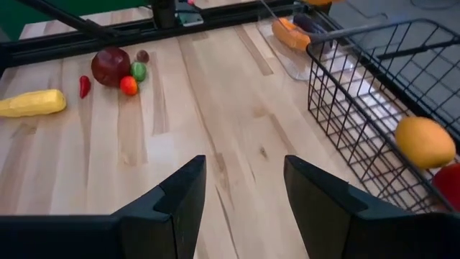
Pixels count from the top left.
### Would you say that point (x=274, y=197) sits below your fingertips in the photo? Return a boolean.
True.

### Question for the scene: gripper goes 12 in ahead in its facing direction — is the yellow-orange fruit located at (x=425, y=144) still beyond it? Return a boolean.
False

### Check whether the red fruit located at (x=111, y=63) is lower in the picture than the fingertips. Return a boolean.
False.

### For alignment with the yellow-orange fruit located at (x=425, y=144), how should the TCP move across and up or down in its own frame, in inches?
Move the gripper 9.8 in right and 2.8 in down.

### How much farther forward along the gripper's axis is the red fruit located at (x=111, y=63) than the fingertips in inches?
Close to 13.3 in.

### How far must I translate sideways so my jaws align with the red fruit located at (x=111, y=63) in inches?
I'd say 8.8 in left.

